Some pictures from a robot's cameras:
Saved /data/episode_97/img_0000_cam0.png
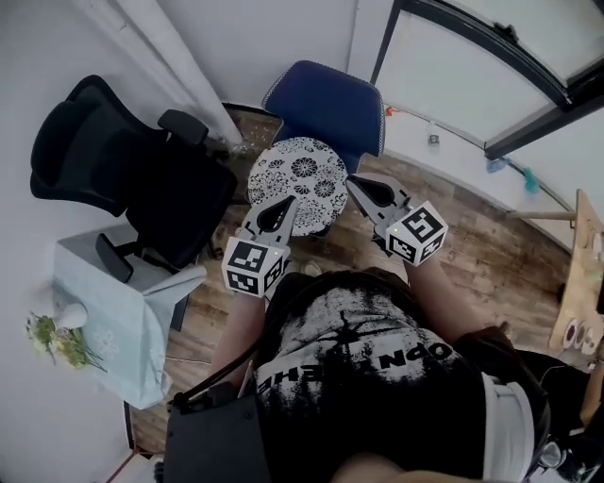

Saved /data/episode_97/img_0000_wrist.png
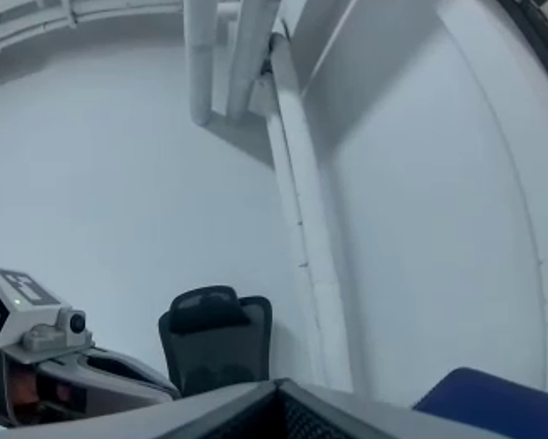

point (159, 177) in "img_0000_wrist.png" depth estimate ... 1.31 m
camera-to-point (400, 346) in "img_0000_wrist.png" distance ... 0.73 m
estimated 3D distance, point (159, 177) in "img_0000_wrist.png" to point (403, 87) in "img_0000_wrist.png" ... 1.18 m
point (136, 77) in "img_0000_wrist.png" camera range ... 1.44 m
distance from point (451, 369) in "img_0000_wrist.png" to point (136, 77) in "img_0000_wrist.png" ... 2.11 m
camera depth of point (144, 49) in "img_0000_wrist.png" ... 1.52 m
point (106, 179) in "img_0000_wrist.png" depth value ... 1.23 m
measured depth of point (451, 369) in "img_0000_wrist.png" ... 0.52 m
